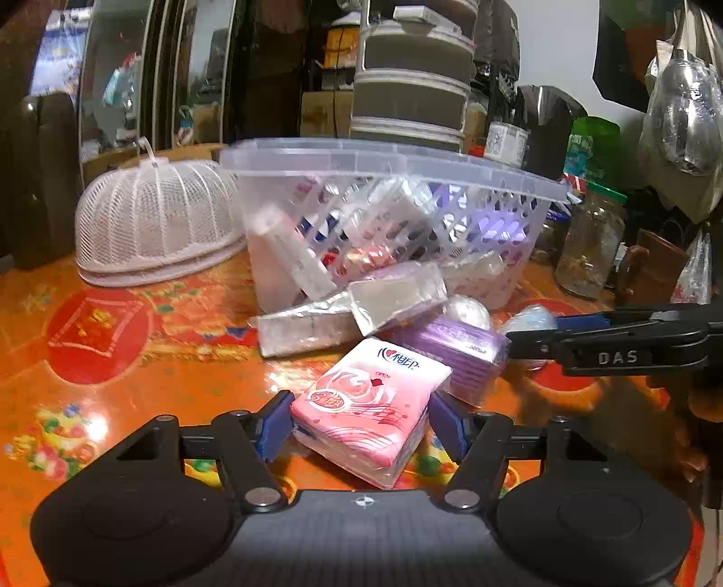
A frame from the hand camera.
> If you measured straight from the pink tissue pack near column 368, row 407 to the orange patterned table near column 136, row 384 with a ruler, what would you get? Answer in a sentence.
It's about 15.8 centimeters.
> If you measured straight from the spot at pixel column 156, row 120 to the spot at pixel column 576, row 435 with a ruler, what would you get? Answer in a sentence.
It's about 120.3 centimeters.
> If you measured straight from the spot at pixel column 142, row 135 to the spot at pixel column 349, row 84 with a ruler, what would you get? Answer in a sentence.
It's about 78.6 centimeters.
